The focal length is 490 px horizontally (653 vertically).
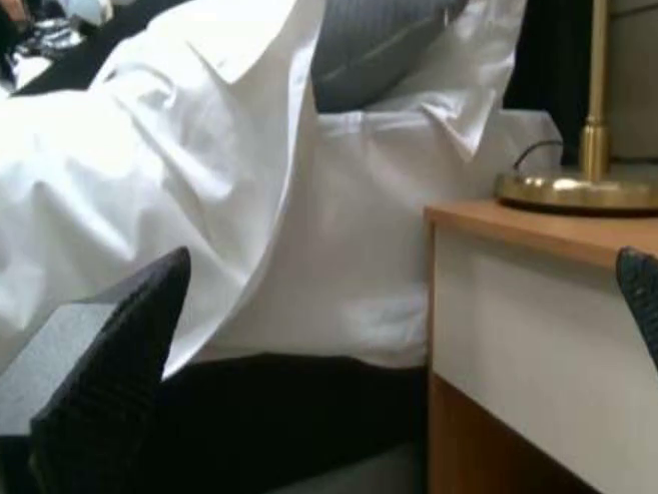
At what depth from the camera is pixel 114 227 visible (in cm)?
37.6

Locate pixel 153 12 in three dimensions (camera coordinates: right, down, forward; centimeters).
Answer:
(-17.2, -17.4, 49.4)

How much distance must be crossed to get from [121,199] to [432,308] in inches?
13.86

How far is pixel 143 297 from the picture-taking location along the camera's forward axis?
10.0cm

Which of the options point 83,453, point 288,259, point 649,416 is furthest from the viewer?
point 288,259

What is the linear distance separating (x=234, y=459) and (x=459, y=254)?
29.4cm

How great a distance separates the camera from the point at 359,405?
58.3 centimetres

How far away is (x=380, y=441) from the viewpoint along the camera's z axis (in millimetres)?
609

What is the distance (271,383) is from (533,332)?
273 millimetres

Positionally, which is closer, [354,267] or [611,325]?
[611,325]

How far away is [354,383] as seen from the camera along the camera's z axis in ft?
1.877

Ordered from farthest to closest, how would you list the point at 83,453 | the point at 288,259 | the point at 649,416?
the point at 288,259, the point at 649,416, the point at 83,453

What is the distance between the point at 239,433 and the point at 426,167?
30.4 centimetres

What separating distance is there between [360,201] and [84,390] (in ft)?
1.517

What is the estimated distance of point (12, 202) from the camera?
1.226 feet

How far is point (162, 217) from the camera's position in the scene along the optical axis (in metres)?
0.369

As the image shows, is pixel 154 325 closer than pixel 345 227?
Yes

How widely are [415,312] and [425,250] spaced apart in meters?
0.058

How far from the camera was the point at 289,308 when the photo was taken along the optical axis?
51.5 cm

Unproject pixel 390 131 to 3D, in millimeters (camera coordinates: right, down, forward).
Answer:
(71, -97, 545)

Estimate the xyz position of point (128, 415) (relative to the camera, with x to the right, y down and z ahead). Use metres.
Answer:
(-0.038, 0.024, 0.096)

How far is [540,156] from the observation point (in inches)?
24.89
